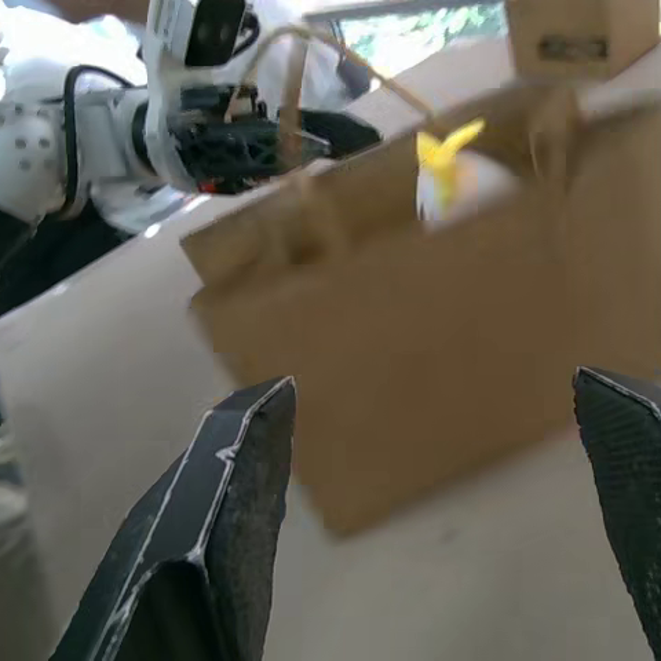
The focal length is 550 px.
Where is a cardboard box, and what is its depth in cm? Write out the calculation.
Pixel: (559, 37)
Endpoints: (510, 39), (660, 39)
Size in the image = 660 - 510 = 150 px
Actual size ≈ 15.6 cm
Distance = focal length · actual size / size in the image = 550 · 15.6 / 150 = 57.2 cm
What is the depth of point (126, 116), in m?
0.333
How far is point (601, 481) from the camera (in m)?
0.092
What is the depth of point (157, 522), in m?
0.061
